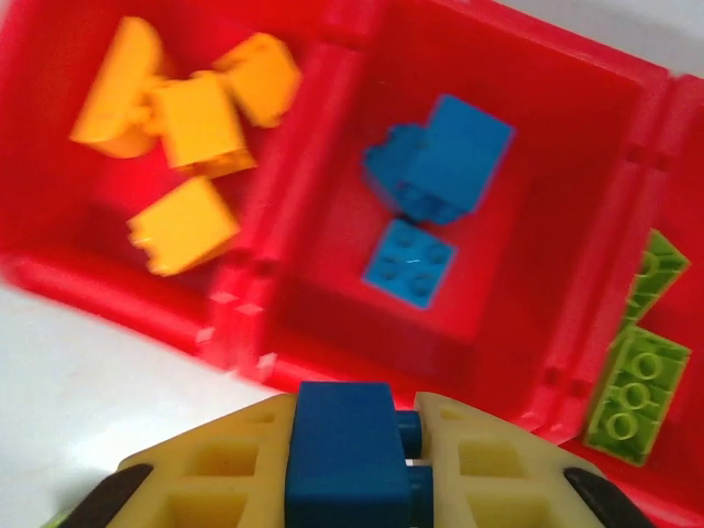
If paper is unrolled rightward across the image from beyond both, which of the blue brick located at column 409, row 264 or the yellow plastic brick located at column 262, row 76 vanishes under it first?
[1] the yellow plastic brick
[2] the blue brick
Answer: [1] the yellow plastic brick
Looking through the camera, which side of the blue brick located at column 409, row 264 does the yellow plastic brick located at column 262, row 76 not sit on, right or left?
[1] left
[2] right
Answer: [2] right
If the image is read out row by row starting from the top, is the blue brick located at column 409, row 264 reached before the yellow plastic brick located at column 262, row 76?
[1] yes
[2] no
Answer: [2] no
